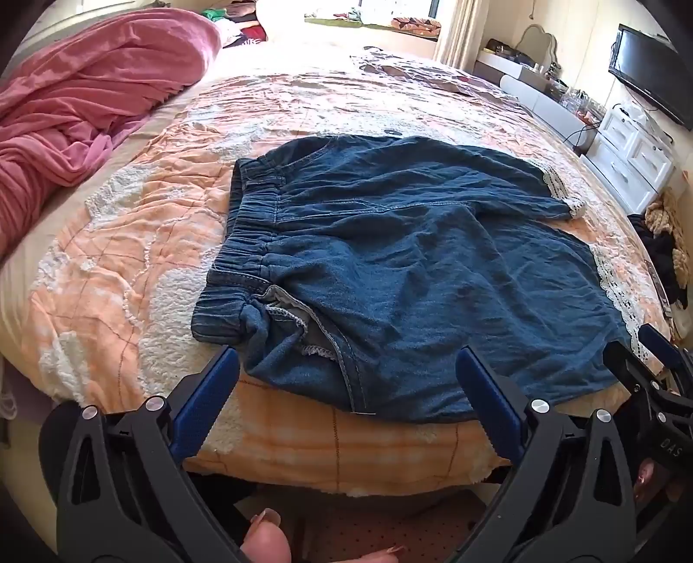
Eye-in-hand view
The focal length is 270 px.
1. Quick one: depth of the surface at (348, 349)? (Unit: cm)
I'd estimate 13.6 centimetres.
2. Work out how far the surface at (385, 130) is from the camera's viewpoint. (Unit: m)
Somewhere near 0.394 metres.
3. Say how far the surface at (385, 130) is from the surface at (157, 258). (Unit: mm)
My estimate is 383 millimetres.
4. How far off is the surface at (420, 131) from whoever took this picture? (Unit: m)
The surface at (420, 131) sits about 0.405 metres away.
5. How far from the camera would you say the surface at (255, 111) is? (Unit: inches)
Roughly 16.4 inches.
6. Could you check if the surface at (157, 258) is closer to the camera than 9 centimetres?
No.
